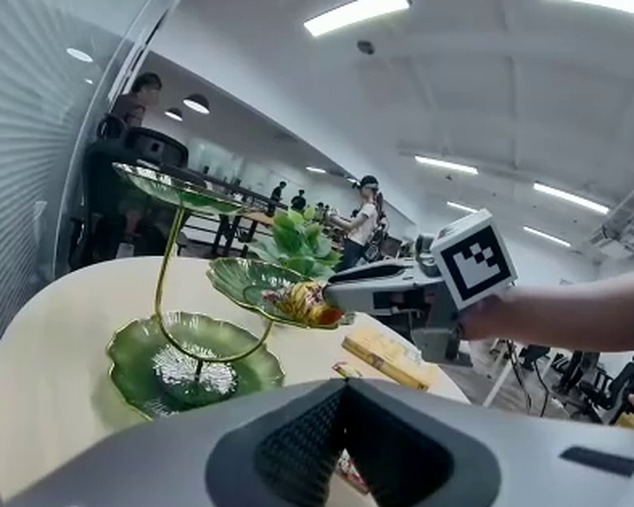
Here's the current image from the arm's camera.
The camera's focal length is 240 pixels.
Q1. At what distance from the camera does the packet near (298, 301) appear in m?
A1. 0.27 metres

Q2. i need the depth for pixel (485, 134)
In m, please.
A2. 3.46 metres

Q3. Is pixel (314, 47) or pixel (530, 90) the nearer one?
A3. pixel (530, 90)

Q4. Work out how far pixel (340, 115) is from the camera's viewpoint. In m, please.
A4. 4.19 metres

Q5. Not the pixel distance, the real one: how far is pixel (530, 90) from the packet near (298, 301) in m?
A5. 4.02 metres

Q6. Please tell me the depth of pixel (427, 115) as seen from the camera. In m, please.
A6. 3.81 metres

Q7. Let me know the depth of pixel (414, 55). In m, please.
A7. 2.70 metres

